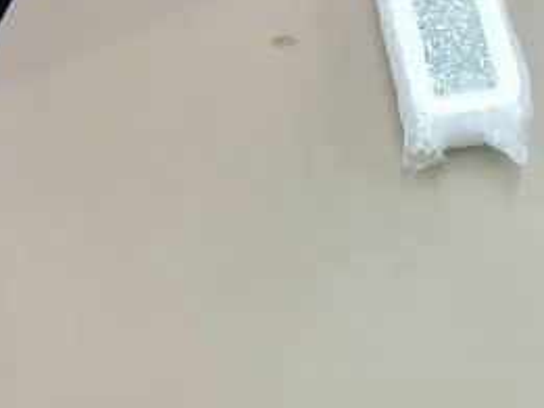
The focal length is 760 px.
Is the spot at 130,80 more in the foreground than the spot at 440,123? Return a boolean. false
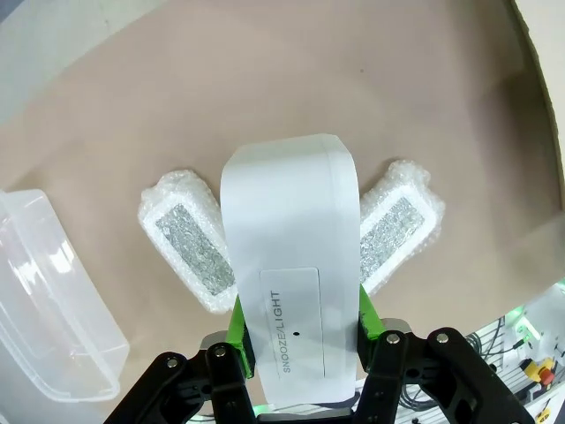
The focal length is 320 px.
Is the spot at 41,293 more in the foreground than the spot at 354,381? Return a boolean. false
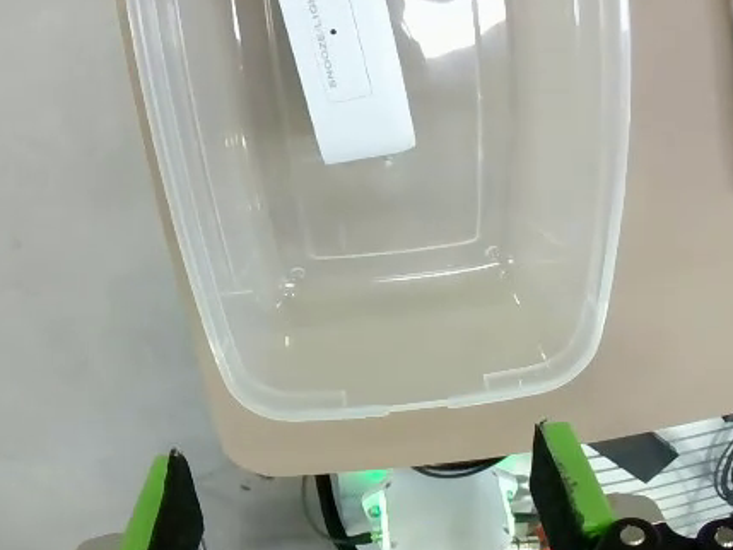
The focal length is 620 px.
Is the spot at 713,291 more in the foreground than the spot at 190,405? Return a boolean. true
